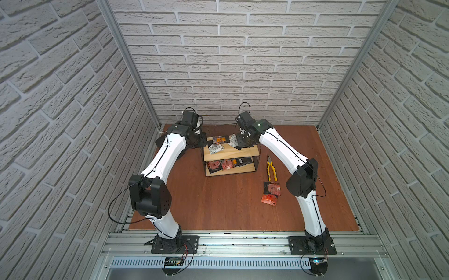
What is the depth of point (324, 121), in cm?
119.4
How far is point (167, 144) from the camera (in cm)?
54.8
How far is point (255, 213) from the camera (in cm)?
84.9
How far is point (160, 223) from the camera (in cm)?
53.9
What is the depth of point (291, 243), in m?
0.754
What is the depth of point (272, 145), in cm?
61.0
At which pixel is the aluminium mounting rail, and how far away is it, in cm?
(360, 246), 77.3 cm
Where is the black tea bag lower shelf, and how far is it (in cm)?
(240, 161), 101.0 cm
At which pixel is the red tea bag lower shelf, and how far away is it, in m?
(212, 165), 0.994 m
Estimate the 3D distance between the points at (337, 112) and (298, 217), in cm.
69.5
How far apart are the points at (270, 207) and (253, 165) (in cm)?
25.5
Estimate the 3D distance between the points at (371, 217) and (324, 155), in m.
0.391
